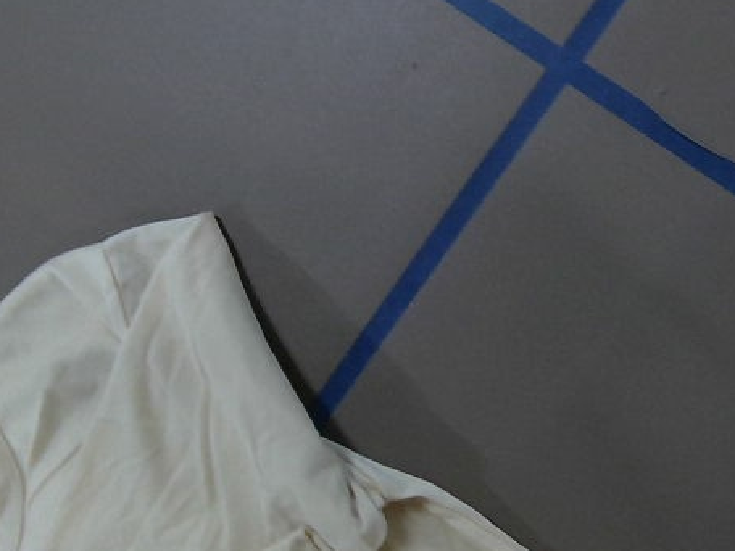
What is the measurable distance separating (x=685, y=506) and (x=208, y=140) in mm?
252

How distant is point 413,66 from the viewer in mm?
312

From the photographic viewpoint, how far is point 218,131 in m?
0.340

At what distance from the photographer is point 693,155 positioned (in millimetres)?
278

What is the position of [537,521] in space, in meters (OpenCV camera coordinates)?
(0.069, 0.099, 0.297)

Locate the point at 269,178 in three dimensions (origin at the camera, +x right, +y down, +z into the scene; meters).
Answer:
(-0.043, -0.043, 0.332)

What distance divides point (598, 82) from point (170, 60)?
0.192 metres

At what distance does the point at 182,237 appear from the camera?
0.329 m

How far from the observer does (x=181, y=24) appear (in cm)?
34.6

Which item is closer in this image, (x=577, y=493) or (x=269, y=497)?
(x=577, y=493)

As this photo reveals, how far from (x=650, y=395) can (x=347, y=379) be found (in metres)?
0.124

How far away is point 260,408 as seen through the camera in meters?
0.304

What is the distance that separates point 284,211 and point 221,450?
107 mm

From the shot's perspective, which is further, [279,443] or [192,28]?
[192,28]

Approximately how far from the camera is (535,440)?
0.297 meters

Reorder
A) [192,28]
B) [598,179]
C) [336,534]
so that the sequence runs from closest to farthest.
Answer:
[598,179] → [336,534] → [192,28]

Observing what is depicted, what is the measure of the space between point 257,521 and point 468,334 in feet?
0.397

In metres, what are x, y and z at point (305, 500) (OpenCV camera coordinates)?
(-0.026, 0.094, 0.312)

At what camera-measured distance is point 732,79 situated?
27.3 centimetres

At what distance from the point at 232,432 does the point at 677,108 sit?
8.78 inches

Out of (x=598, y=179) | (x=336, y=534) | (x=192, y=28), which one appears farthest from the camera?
(x=192, y=28)

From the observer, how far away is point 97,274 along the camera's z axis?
34.7 centimetres

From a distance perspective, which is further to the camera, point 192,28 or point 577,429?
point 192,28
